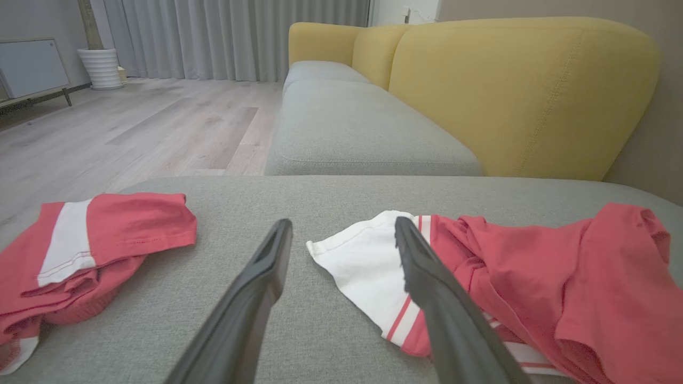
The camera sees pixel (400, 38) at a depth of 143.0cm.
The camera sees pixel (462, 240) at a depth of 27.4cm.
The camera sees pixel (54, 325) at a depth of 19.7cm.
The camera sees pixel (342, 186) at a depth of 41.9cm.
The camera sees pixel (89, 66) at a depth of 238.8cm.
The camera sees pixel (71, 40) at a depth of 224.5cm.
